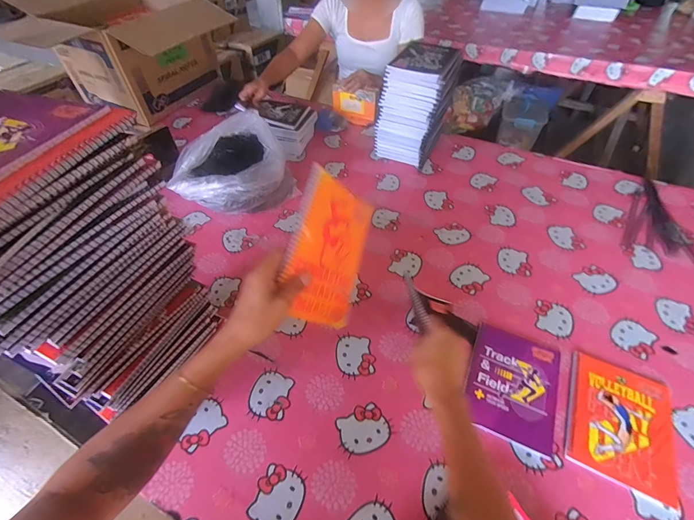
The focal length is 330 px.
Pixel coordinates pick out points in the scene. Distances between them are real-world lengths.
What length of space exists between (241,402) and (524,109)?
237.2 centimetres

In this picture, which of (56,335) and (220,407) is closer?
(56,335)

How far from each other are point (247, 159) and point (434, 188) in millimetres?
561

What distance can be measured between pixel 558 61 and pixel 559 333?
1.70 meters

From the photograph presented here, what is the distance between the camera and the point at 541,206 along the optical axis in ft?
3.10

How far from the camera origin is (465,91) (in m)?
2.17

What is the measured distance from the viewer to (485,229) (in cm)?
87.7

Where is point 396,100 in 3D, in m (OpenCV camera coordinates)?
(0.142, -0.454, 0.962)

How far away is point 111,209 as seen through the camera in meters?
0.34

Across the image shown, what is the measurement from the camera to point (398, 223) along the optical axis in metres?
0.90

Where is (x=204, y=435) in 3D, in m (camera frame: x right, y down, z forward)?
(-0.243, 0.299, 0.555)

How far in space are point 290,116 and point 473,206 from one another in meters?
0.66

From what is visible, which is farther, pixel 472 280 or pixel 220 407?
pixel 472 280

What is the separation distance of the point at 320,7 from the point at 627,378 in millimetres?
1527

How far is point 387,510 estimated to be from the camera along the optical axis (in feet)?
1.61

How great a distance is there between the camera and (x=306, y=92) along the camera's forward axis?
261.3 centimetres

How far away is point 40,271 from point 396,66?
931mm

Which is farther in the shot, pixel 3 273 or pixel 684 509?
pixel 684 509

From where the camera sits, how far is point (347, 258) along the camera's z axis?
0.52 metres

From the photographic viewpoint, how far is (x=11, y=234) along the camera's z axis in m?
0.28

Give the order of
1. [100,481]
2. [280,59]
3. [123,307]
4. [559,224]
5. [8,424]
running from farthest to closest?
[8,424]
[280,59]
[559,224]
[123,307]
[100,481]

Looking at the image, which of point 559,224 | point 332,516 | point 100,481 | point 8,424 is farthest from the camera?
point 8,424

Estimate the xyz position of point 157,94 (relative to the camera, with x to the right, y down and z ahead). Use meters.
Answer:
(-0.715, -0.623, 1.248)
